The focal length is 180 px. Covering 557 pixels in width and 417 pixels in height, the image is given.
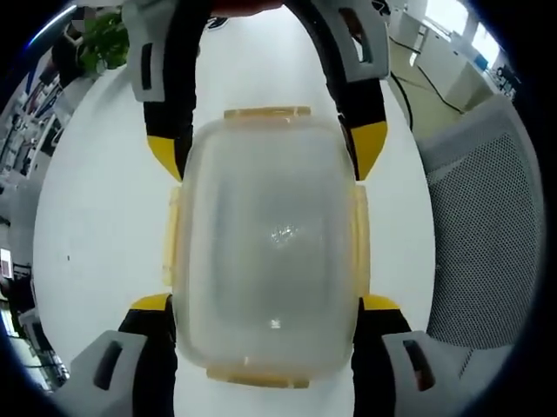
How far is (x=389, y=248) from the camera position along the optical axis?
6.10 inches

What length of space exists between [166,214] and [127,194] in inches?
3.53

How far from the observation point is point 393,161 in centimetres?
17.9

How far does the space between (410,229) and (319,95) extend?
0.676ft

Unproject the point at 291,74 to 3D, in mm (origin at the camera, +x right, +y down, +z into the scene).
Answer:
(28, -213, 230)

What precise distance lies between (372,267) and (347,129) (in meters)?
0.13

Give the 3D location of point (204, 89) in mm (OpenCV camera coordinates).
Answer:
(-112, -195, 237)

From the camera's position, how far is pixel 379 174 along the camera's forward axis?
6.95 inches

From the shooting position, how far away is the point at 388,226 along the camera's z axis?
0.16 m

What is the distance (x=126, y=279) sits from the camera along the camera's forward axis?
0.554 ft

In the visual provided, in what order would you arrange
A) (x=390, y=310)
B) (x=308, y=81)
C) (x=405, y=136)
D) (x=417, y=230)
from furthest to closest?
(x=308, y=81), (x=405, y=136), (x=417, y=230), (x=390, y=310)

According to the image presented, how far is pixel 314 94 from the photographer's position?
21.4 cm

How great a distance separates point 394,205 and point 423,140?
0.390 feet

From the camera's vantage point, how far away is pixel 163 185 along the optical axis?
0.20m

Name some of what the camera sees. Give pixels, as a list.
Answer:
- table (96, 217)
- chair (483, 234)

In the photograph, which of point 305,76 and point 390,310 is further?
point 305,76

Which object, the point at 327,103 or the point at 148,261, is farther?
the point at 327,103

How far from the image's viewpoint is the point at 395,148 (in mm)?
183
